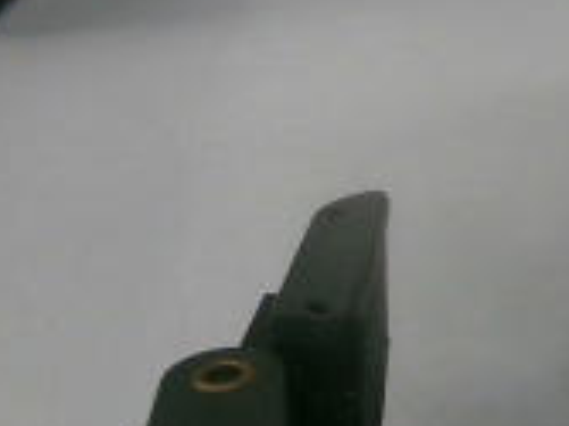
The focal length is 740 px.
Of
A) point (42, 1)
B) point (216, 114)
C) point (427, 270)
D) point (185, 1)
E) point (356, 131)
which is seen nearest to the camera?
point (427, 270)

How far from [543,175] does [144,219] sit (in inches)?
3.71

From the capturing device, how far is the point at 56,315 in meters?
0.181

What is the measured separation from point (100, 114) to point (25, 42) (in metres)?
0.057

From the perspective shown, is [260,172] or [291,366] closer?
[291,366]

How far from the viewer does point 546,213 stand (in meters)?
0.133

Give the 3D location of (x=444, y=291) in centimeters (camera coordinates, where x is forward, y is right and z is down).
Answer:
(13.5, 3.0, 1.5)

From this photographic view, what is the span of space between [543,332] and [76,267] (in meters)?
0.112

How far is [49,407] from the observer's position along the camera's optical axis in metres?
0.167

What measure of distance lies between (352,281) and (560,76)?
0.304 ft

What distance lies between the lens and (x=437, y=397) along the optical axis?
0.125m

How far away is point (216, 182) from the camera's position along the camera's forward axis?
0.587ft

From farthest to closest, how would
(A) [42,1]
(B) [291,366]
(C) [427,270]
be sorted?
(A) [42,1]
(C) [427,270]
(B) [291,366]

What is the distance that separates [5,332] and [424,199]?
0.103 m

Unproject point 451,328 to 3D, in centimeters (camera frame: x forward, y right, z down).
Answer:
(13.1, 3.0, 2.1)

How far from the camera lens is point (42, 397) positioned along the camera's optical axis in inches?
6.66

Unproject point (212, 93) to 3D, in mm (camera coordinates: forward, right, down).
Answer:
(197, -17, -31)

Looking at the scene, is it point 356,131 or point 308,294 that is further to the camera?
point 356,131

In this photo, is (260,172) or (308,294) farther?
(260,172)

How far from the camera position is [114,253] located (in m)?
0.182

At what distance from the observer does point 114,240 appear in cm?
18.5

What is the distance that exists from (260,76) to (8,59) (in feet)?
0.332

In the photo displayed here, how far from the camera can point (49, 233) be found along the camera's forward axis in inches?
7.77
